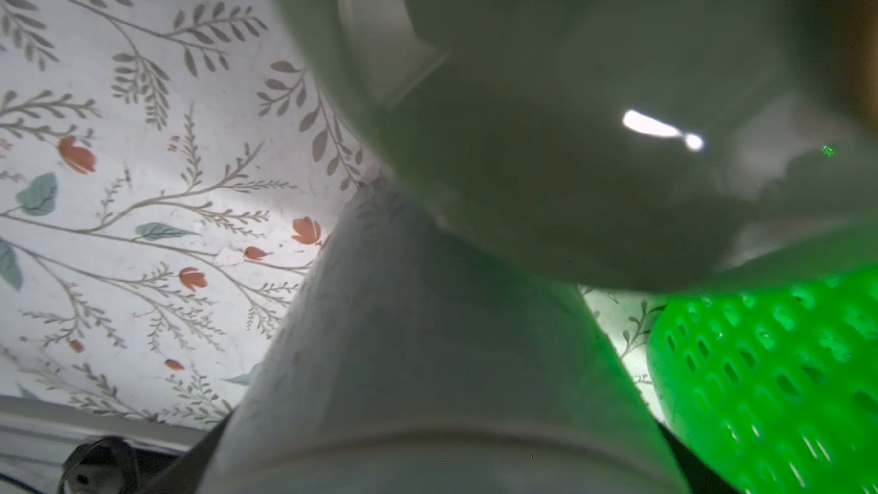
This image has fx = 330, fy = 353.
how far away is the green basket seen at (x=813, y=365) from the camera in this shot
7.3 centimeters
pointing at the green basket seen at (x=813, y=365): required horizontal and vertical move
right 8.1 centimeters / up 2.4 centimeters
